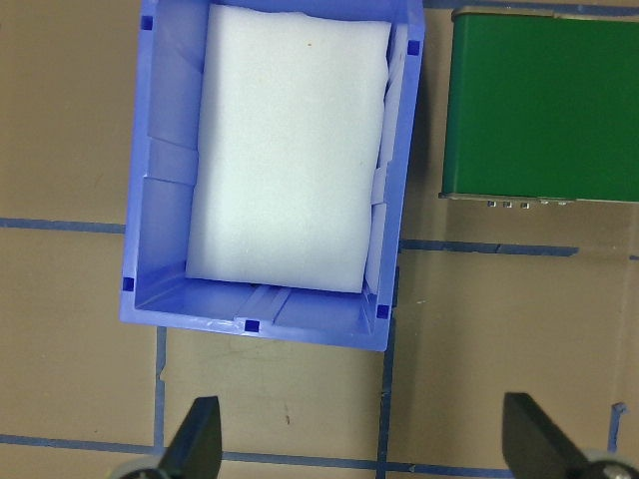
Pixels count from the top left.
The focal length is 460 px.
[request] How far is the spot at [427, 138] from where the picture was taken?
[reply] approx. 45.5 cm
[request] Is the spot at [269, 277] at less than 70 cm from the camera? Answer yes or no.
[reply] yes
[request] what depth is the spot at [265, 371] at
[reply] approx. 48.2 cm
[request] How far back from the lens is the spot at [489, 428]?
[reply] approx. 47.6 cm
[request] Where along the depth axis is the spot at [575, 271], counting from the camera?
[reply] approx. 45.9 cm
